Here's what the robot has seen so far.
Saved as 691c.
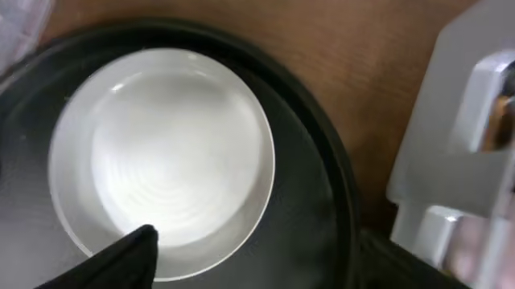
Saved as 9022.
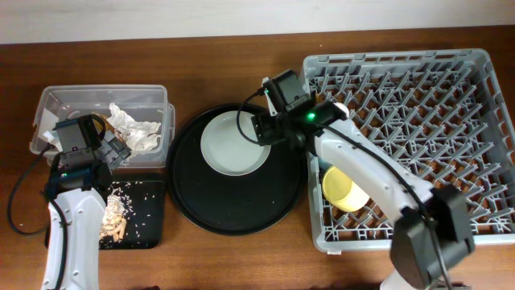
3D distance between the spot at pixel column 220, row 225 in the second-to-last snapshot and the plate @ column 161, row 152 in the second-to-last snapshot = 8.2 cm.
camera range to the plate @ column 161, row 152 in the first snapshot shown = 23.2 cm.
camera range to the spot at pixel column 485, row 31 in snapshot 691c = 17.4 cm.
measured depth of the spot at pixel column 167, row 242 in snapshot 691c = 22.4 cm.
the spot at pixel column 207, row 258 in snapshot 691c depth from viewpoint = 20.9 cm.
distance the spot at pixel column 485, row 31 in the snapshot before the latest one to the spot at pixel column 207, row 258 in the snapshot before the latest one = 25.8 cm.
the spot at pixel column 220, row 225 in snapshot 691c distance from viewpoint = 21.9 cm.
